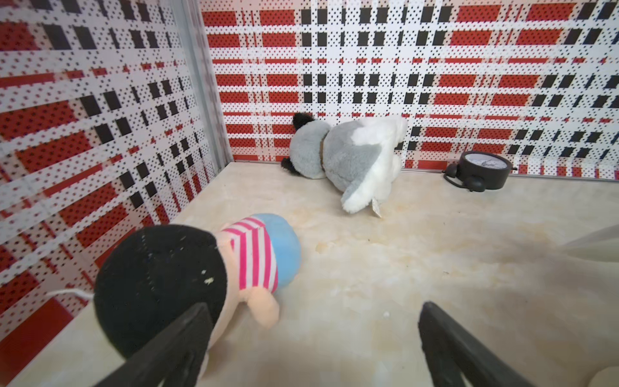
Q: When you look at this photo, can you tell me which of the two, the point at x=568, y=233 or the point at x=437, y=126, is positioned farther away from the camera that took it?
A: The point at x=437, y=126.
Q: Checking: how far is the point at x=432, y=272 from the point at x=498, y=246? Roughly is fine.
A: ~117 millimeters.
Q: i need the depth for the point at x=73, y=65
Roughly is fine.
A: ~256 millimeters.
